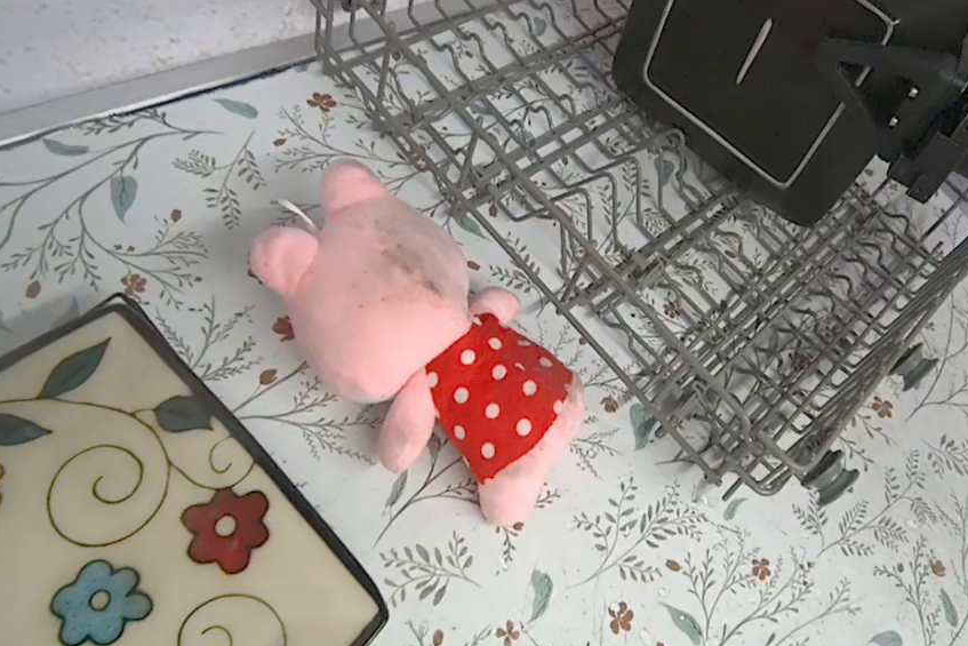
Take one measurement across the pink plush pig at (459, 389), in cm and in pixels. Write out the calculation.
Actual span ≈ 18.0 cm
Edges: (302, 230), (544, 476)
Apparent span = √((544 − 302)² + (476 − 230)²) = 345 px
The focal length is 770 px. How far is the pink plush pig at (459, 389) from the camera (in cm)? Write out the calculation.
Distance from the camera = focal length × actual span ÷ apparent span = 770 × 18.0 ÷ 345 = 40.2 cm
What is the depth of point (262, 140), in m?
0.526
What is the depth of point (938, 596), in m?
0.530
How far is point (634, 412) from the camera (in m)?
0.519
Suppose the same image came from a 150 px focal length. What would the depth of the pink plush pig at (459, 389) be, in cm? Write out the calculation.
Distance from the camera = focal length × actual span ÷ apparent span = 150 × 18.0 ÷ 345 = 7.8 cm
